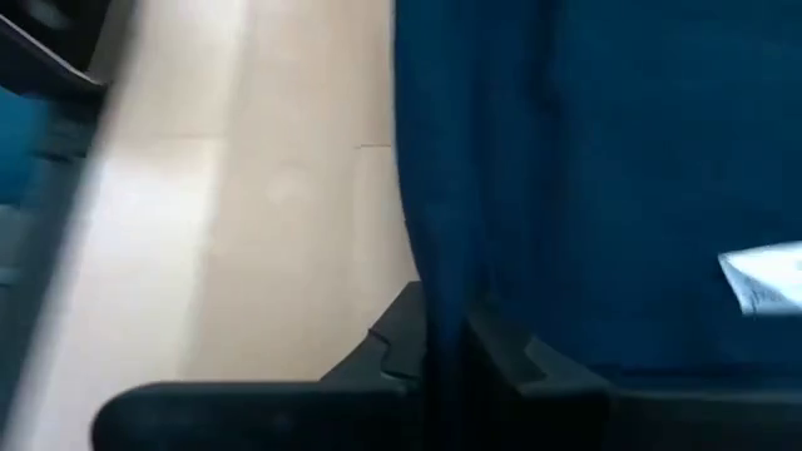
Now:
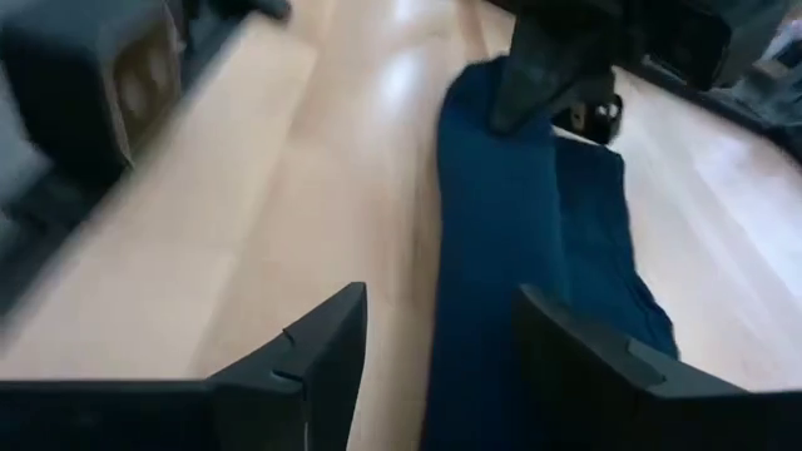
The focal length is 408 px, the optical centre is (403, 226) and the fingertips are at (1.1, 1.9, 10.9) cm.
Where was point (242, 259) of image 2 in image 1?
[229, 137]
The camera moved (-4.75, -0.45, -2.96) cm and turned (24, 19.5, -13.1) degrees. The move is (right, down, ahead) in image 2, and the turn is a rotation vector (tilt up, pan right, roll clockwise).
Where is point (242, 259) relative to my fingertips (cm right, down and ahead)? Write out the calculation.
Match in image 1: (229, 137)
Lens distortion: small
Without the rotation = (229, 137) rotated by (-24, -19.5, 13.1) degrees = (48, 246)
Disparity in x = 48 − 242 = -194 px
Pixels from centre = 48 − 403 = -355 px
Depth = (focal length × move right − pixels from centre × move ahead) / disparity = (408 × (-4.75) − (-355) × (-2.96)) / (-194) = (-1938 − 1050.8) / (-194) = -2988.8 / (-194) = 15.4 cm
Right of the camera = (x − centre x) × depth / focal length = (242 − 403) × 15.4 / 408 = -6.1 cm
Down from the camera = (y − centre y) × depth / focal length = (259 − 226) × 15.4 / 408 = 1.2 cm
From the fingertips = (right, down, depth) − fingertips = (-6.1, 1.2, 15.4) − (1.1, 1.9, 10.9) = (-7.2, -0.7, 4.5) cm
Between the fingers? no
